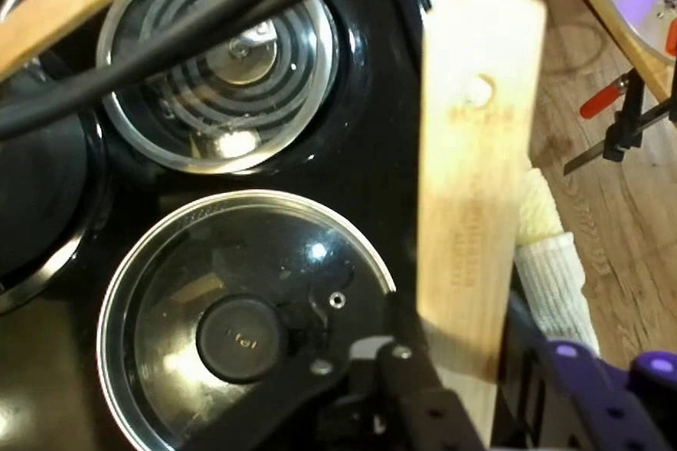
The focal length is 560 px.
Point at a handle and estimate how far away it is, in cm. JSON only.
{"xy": [474, 223], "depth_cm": 14.0}
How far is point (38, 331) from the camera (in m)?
0.41
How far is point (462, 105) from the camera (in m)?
0.13
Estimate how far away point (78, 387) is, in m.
0.41
